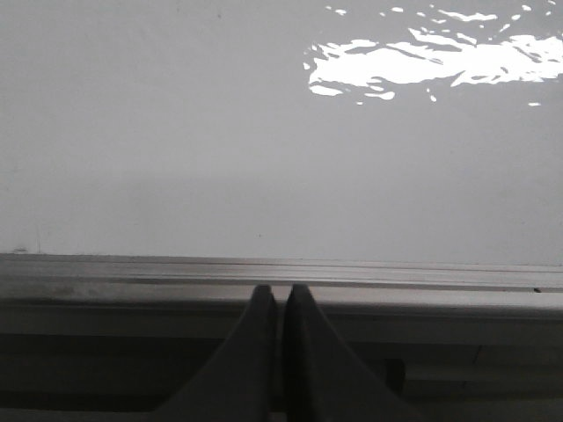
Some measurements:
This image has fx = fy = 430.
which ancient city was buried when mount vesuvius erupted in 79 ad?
pompeii
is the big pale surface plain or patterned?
mostly plain, with a few tiny specks
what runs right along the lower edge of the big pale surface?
a silver metal-looking rail
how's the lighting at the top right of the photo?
there's a bright, blown-out glare there.
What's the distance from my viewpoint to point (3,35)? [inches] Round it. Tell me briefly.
8 in.
